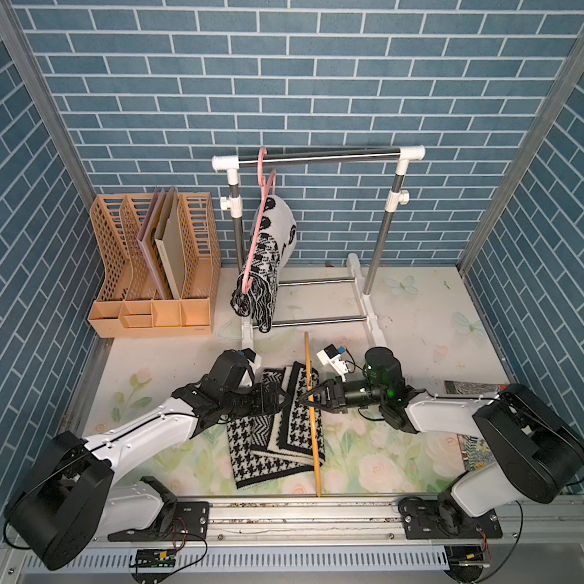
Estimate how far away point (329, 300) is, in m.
1.140
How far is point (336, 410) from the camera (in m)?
0.752
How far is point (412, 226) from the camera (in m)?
1.148
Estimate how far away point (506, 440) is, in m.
0.462
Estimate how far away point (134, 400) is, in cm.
91.7
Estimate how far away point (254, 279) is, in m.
0.790
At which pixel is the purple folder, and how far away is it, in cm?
(153, 254), 91.9 cm
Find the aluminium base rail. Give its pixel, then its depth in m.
(538, 543), 0.744 m
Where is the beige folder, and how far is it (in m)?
(170, 245), 0.894 m
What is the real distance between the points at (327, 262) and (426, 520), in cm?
79.6
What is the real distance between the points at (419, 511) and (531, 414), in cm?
40.5
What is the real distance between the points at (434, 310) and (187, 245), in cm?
79.9
